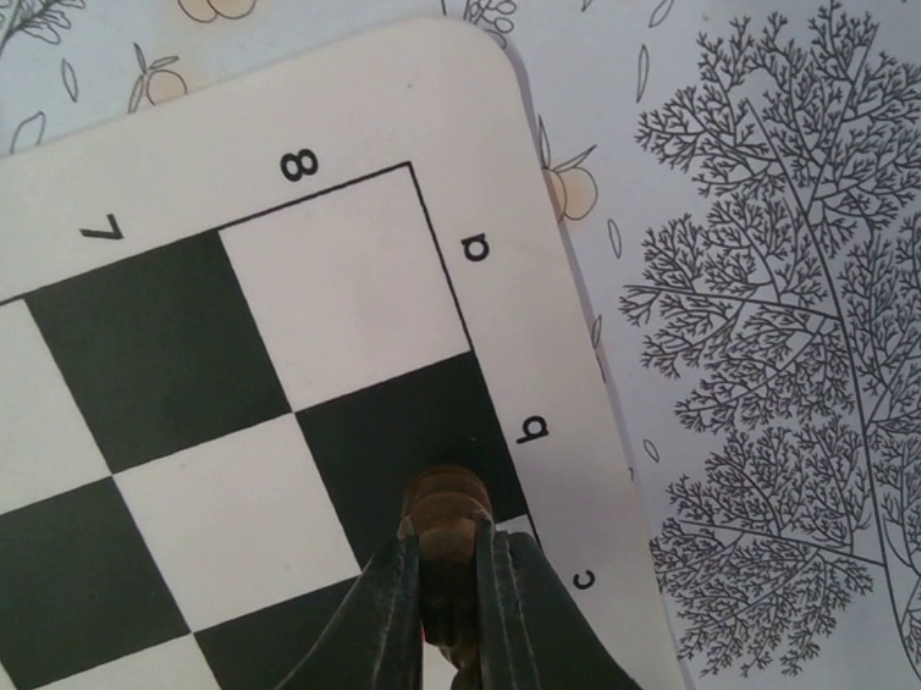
The estimated width of the white square at pixel x=335, y=260 is 1.4 inches.
Measured in 3D, the distance from the white square at pixel x=335, y=260 to the board at pixel x=212, y=313 is 1.0 inches.
